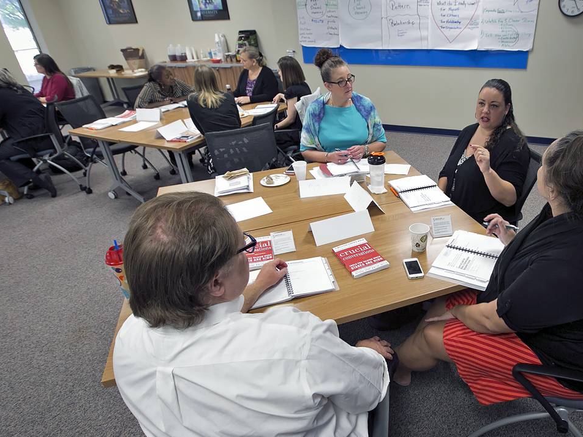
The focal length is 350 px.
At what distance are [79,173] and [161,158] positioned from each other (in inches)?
40.4

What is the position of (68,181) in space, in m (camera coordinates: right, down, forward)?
(-2.82, -0.47, 4.64)

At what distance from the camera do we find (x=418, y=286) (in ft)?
4.13

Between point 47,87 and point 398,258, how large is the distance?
590cm

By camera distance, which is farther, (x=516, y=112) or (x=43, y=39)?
(x=43, y=39)

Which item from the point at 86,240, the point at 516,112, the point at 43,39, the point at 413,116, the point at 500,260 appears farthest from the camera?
the point at 43,39

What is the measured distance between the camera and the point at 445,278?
1.28m

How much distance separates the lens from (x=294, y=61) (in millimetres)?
3602

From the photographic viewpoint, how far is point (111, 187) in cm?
433

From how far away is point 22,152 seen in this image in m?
4.12

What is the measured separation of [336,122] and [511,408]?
192 centimetres

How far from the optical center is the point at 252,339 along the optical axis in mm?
784

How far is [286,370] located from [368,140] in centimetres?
203

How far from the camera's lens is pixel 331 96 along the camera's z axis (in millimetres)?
2413

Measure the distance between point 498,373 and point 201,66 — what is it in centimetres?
320

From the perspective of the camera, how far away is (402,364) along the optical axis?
66.8 inches

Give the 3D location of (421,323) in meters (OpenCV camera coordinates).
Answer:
(0.60, 0.48, 1.60)

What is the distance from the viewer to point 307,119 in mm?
2470

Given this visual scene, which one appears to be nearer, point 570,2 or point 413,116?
point 570,2

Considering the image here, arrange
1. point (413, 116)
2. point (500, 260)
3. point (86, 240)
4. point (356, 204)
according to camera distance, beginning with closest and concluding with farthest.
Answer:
point (500, 260)
point (356, 204)
point (86, 240)
point (413, 116)

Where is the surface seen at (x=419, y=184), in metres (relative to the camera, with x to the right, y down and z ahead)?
(0.71, -0.19, 1.92)

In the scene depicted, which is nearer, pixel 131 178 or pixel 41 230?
pixel 41 230

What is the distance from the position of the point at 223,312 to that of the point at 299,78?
3264 millimetres
